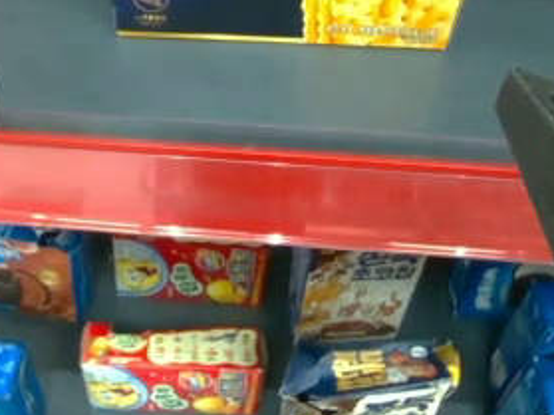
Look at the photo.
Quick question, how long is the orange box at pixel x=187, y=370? Around 14.1 centimetres.
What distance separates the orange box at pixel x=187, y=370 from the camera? Around 50.3 centimetres.
